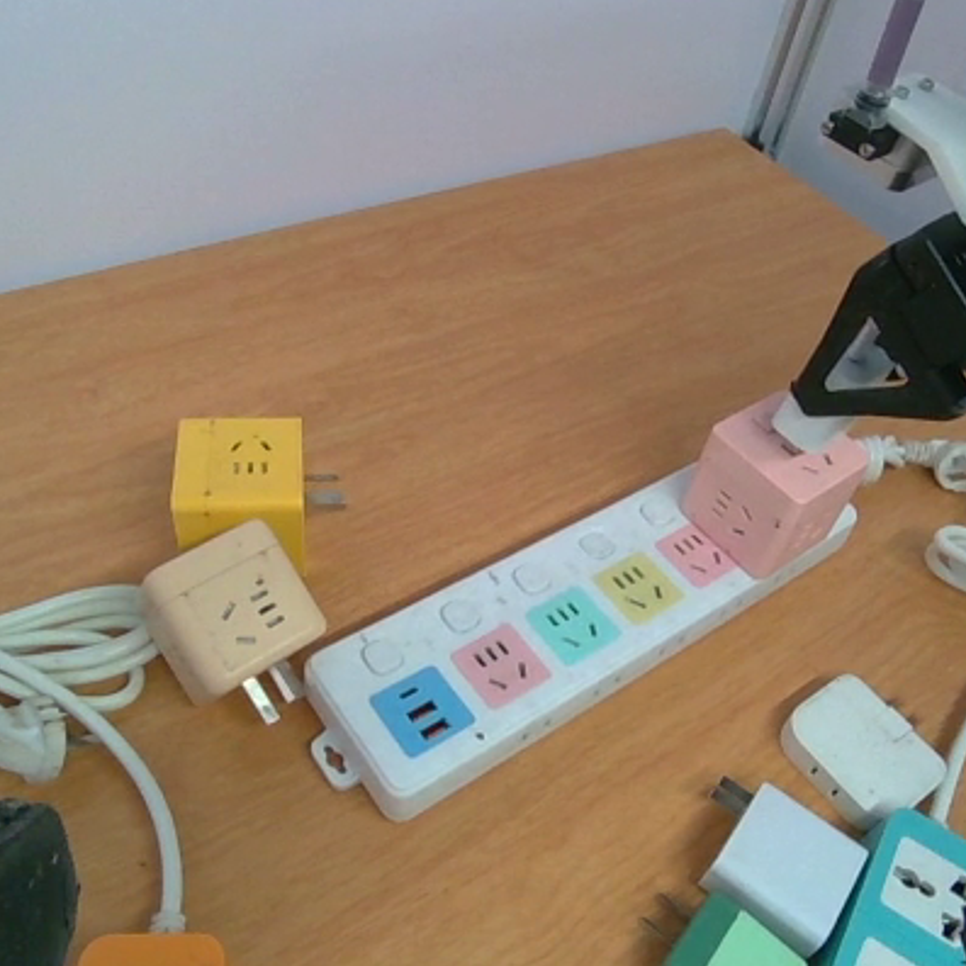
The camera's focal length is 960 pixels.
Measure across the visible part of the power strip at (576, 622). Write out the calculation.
Actual span ≈ 8.1 cm
Opposite edges: (531, 546), (617, 690)
Span in pixels = √((617 − 531)² + (690 − 546)²) = 168 px
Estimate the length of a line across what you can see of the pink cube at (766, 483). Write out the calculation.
Actual span ≈ 7.6 cm
Opposite edges: (706, 444), (830, 525)
Span in pixels = √((830 − 706)² + (525 − 444)²) = 148 px
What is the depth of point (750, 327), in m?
0.67
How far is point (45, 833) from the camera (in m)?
0.09
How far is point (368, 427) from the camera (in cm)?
55.1
